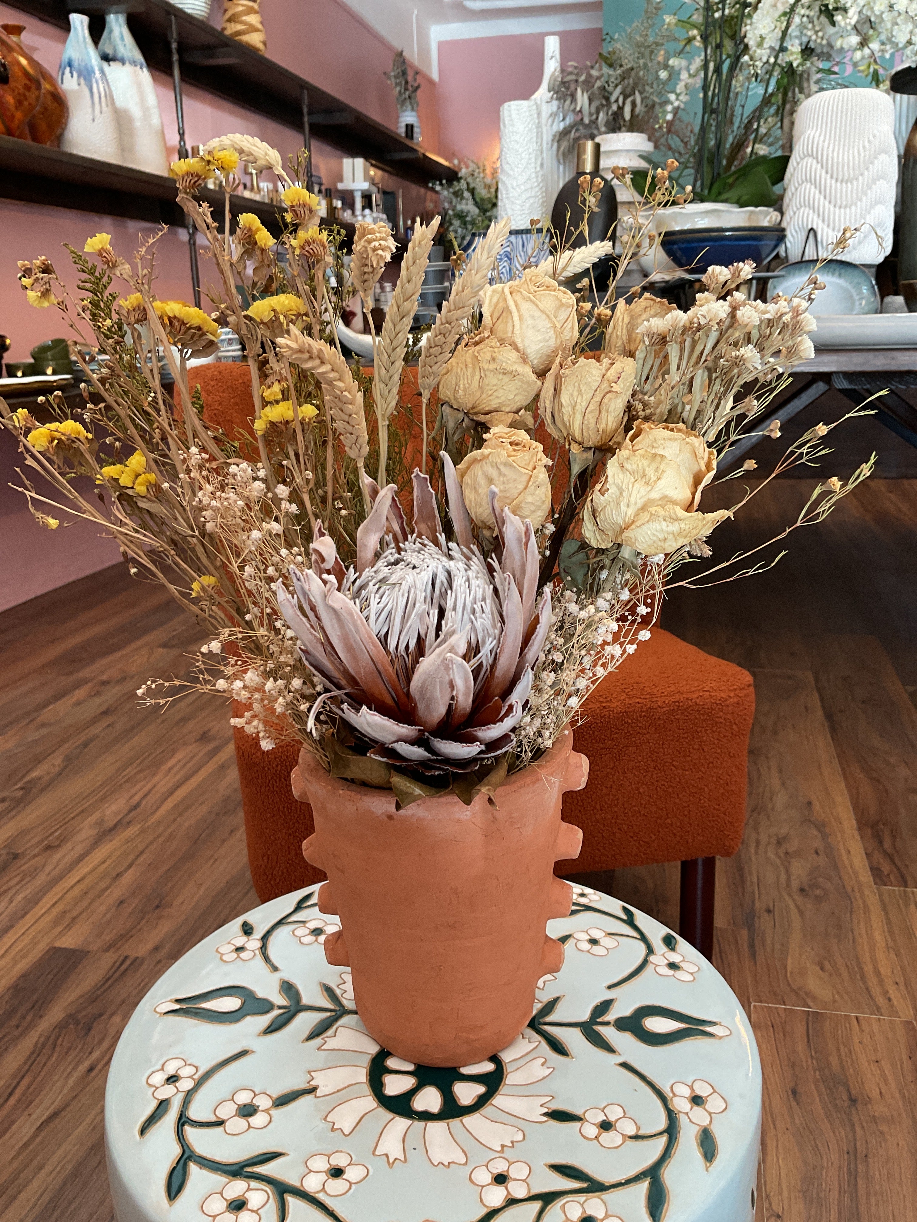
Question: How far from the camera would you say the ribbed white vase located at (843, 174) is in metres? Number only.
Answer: 2.22

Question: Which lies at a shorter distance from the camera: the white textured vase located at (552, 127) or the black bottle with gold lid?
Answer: black bottle with gold lid

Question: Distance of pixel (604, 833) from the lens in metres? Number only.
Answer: 1.65

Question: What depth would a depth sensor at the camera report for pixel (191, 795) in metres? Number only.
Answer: 2.21

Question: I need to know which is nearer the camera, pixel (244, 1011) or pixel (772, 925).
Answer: pixel (244, 1011)

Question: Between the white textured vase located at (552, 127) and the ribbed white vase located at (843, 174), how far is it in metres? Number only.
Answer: 1.01

